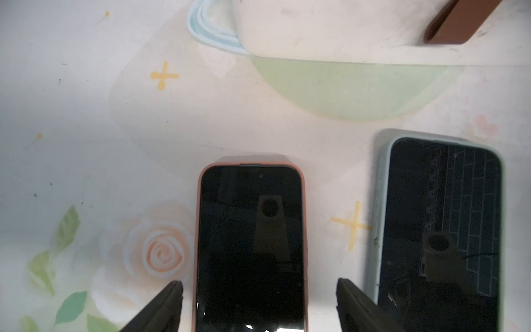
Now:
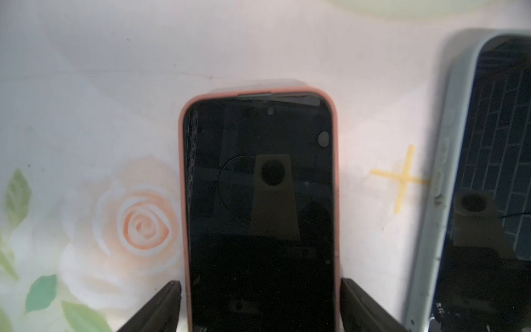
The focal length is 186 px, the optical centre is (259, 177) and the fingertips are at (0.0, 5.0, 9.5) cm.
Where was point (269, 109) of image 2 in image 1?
[260, 174]
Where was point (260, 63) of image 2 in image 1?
[256, 141]
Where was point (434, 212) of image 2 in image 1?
[374, 250]
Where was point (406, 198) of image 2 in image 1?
[356, 239]
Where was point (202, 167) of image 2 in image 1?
[211, 211]
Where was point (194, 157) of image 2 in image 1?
[206, 204]
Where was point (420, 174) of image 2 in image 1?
[366, 222]
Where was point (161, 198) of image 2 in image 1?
[178, 232]
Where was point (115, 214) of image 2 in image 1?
[142, 242]
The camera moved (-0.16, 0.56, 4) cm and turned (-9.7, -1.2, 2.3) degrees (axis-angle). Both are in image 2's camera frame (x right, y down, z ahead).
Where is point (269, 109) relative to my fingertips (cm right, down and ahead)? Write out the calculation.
In image 1: (260, 174)
Lens distortion: small, but non-square pixels can throw off triangulation
Depth ≈ 8.9 cm
Right of the camera ≈ 0.5 cm
Down from the camera ≈ -3.0 cm
From the fingertips = (right, down, depth) - fingertips = (0.5, -3.0, 8.9) - (0.0, 5.0, 9.5) = (0.5, -8.0, -0.6) cm
Would the fingertips close on that exact spot? no
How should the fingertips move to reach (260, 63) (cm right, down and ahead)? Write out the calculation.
In image 1: (256, 141)
Lens distortion: small
Corrected for the turn = (256, 141) rotated by (9.7, 1.2, -2.3) degrees = (258, 107)
Parallax in y = 107 - 63 = 44 px
Pixels from centre = 107 - 177 = -70 px
Depth = (focal length × move down - pixels from centre × move ahead) / parallax = (186 × 0.56 - (-70) × 4) / 44 = (104.16 - (-280)) / 44 = 384.16 / 44 = 8.7 cm
Right of the camera ≈ 0.0 cm
Down from the camera ≈ -5.0 cm
From the fingertips = (right, down, depth) - fingertips = (0.0, -5.0, 8.7) - (0.0, 5.0, 9.5) = (0.0, -10.0, -0.8) cm
Would the fingertips close on that exact spot? no
